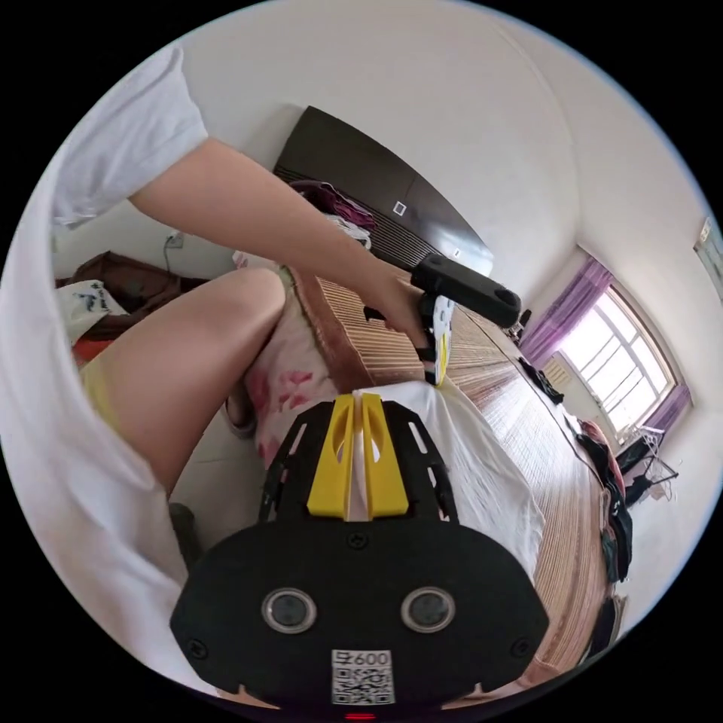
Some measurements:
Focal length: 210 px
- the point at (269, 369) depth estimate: 394 mm.
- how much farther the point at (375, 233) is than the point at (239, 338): 1002 mm.
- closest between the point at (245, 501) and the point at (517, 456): The point at (517, 456).
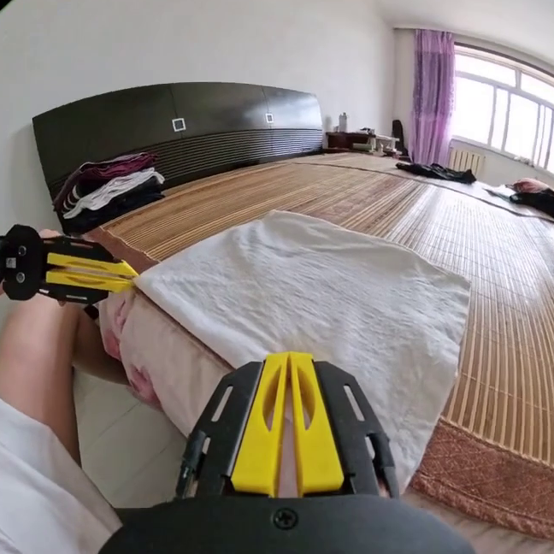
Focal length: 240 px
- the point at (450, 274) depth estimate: 343 mm.
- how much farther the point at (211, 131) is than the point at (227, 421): 1543 mm.
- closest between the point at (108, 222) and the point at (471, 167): The point at (108, 222).
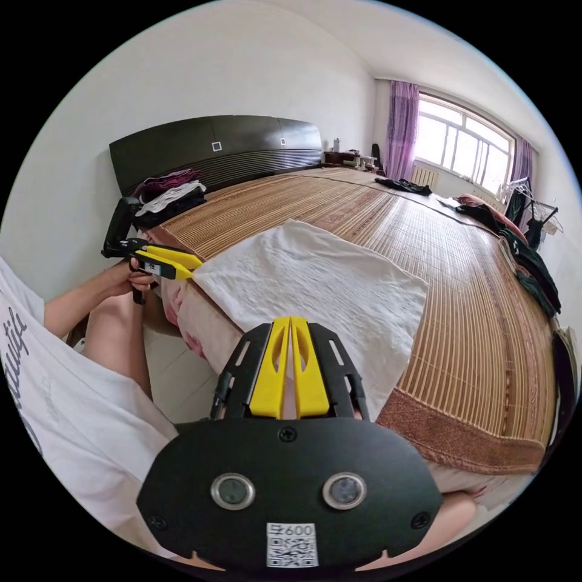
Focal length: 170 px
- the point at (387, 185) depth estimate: 1109 mm.
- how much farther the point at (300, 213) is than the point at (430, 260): 222 mm.
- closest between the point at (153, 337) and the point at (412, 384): The point at (412, 384).
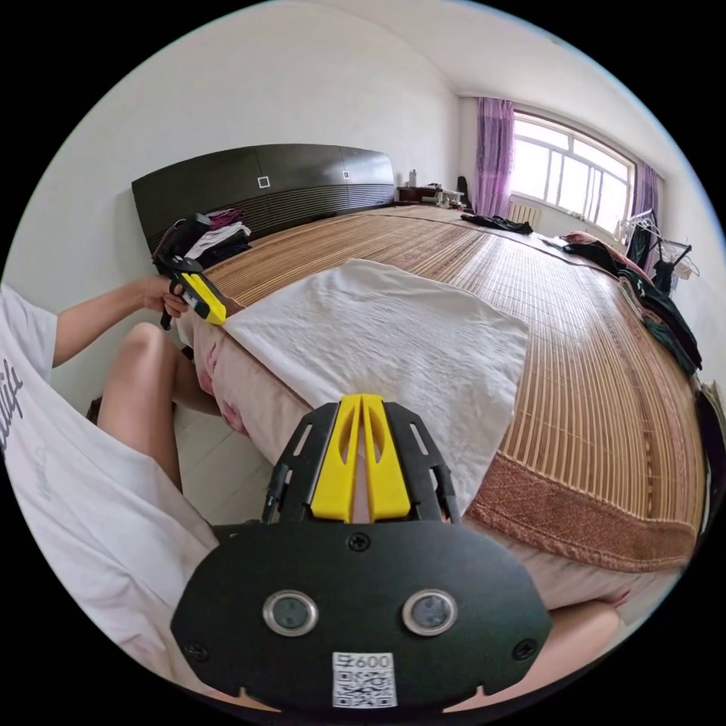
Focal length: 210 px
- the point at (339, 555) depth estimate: 41 mm.
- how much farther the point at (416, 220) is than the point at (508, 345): 766 mm.
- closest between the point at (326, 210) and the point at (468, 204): The point at (326, 210).
